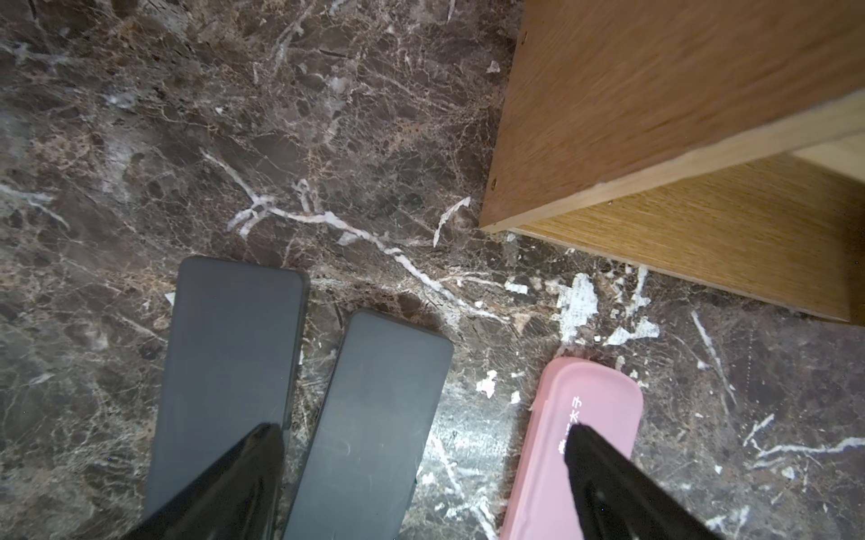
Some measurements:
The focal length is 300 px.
> What's the spacing between the jaw tips and the pink case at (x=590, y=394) (mm)?
168
